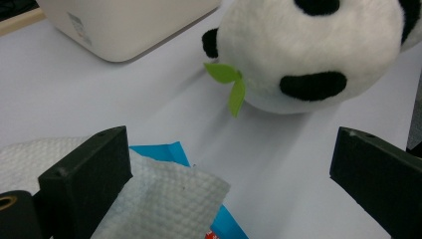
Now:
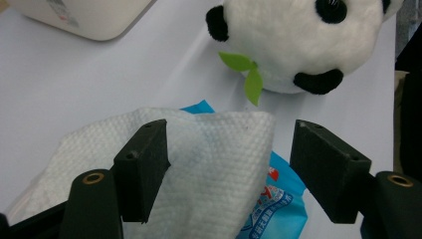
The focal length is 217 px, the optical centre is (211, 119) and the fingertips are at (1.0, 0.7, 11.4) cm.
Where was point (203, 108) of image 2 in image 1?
[173, 149]
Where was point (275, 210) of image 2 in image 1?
out of view
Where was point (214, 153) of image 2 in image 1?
[140, 207]
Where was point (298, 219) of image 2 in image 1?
out of view
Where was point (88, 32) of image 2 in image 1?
[98, 51]
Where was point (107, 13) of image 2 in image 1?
[121, 38]
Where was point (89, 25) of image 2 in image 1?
[100, 45]
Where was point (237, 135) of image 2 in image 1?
[171, 194]
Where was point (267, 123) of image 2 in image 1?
[211, 188]
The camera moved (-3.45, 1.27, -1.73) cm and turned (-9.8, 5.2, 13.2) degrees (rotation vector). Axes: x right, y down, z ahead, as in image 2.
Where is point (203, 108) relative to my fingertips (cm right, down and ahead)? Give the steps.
Match in image 1: (173, 149)
Lens distortion: small
Without the rotation = (173, 149) rotated by (9.8, -5.2, -13.2) degrees = (157, 122)
Disparity in x = 157 - 203 = -46 px
Pixels from centre = 157 - 211 = -54 px
Depth = (focal length × move right - pixels from centre × move ahead) / disparity = (217 × (-3.45) - (-54) × (-1.73)) / (-46) = (-748.65 - 93.42) / (-46) = -842.07 / (-46) = 18.3 cm
Right of the camera = (x - centre x) × depth / focal length = (203 - 211) × 18.3 / 217 = -0.7 cm
Down from the camera = (y - centre y) × depth / focal length = (108 - 119) × 18.3 / 217 = -0.9 cm
Offset = (right, down, depth) - fingertips = (-0.7, -0.9, 18.3) - (1.0, 0.7, 11.4) = (-1.7, -1.6, 6.9) cm
Would closing now pinch that exact spot? no
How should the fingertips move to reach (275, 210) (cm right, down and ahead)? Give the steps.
Match in image 1: out of view, so can't triangulate
Depth ≈ 13.4 cm
Right of the camera = (x - centre x) × depth / focal length = (275 - 211) × 13.4 / 217 = 4.0 cm
Down from the camera = (y - centre y) × depth / focal length = (210 - 119) × 13.4 / 217 = 5.6 cm
Offset = (right, down, depth) - fingertips = (4.0, 5.6, 13.4) - (1.0, 0.7, 11.4) = (3.0, 4.9, 2.0) cm
Would closing now pinch that exact spot? no
